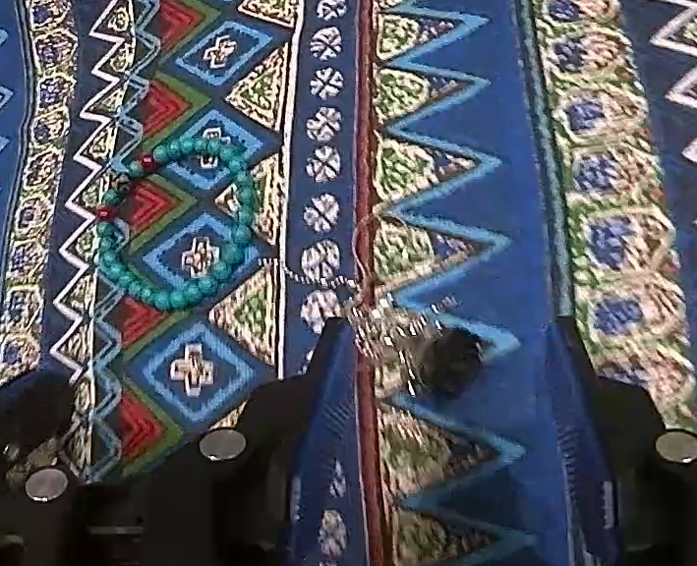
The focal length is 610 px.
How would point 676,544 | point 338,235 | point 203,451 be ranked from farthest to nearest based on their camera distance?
point 338,235
point 203,451
point 676,544

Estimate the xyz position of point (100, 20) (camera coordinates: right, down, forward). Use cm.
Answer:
(-10.8, -10.4, 22.2)

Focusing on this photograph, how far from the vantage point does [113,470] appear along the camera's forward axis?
183 mm

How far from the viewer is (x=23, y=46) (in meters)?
0.23

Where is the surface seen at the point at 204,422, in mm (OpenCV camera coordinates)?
(-43, 42, 174)

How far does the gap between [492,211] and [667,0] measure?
0.284ft

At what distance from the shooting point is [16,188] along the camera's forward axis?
23.2 centimetres

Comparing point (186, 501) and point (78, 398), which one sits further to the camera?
point (78, 398)

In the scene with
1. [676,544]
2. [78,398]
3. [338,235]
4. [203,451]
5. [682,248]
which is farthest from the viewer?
[78,398]

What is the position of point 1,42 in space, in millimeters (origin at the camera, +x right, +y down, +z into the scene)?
(-168, -102, 234)

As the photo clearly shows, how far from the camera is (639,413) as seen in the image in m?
0.09

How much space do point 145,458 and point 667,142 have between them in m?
0.18

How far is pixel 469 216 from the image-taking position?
0.521ft

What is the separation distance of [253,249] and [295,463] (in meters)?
0.11

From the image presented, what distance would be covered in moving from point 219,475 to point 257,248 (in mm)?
108

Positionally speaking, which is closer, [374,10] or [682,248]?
[682,248]

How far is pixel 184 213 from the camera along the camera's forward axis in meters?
0.19

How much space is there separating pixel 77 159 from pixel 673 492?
0.738 feet

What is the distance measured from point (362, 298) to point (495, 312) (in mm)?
36

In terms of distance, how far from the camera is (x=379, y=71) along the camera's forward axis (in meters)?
0.18

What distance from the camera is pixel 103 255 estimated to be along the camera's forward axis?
201 millimetres

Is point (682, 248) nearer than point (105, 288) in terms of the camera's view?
Yes

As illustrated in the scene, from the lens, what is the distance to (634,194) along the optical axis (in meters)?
0.14
